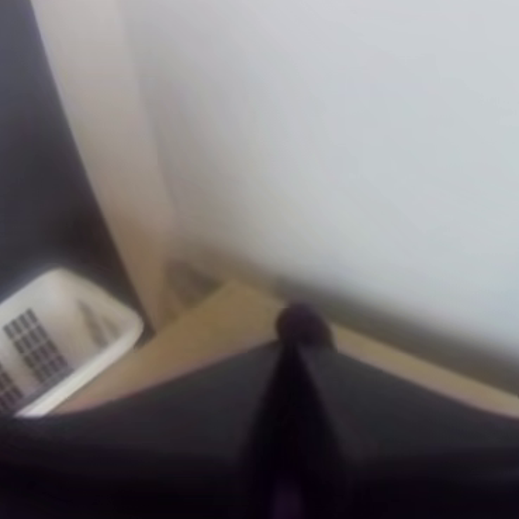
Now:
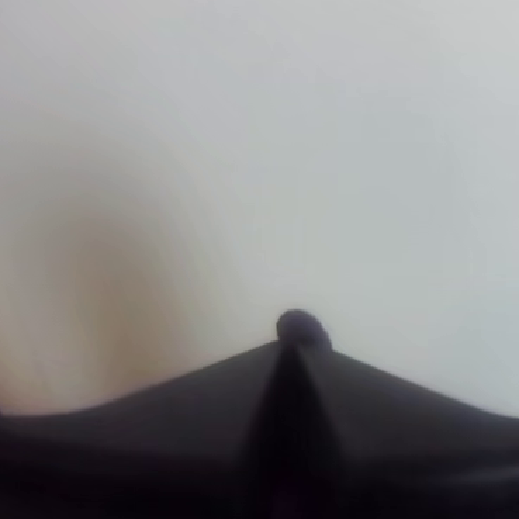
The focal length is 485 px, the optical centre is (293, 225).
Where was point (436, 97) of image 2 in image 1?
out of view
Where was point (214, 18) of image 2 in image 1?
out of view
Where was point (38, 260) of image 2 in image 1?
[189, 34]
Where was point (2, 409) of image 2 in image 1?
[108, 215]
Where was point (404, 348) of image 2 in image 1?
out of view
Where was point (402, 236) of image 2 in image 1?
out of view
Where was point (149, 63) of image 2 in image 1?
out of view
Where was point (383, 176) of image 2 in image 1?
out of view
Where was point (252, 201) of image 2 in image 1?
out of view
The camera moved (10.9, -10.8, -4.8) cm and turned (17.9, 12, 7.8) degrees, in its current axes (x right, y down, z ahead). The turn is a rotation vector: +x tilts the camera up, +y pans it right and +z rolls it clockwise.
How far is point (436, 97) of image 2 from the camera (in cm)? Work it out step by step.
Match in image 1: out of view, so can't triangulate
Depth ≈ 38.7 cm
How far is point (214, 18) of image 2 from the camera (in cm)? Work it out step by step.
Match in image 1: out of view, so can't triangulate
Depth ≈ 46.3 cm
